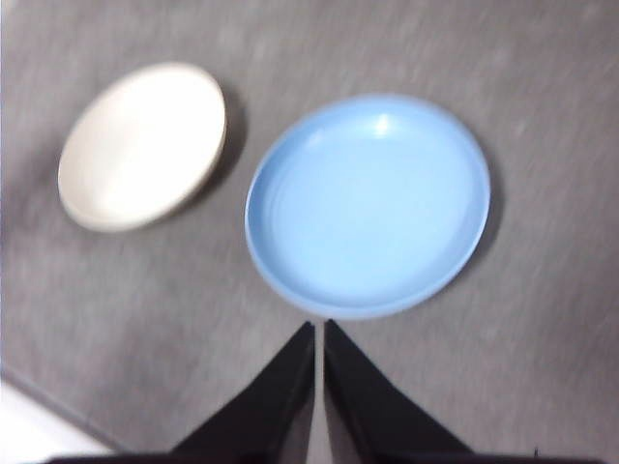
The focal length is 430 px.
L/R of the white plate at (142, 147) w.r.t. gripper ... left
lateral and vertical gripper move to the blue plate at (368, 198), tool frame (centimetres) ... right by 4.4 / down by 3.8
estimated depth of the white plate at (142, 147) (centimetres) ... 47.9
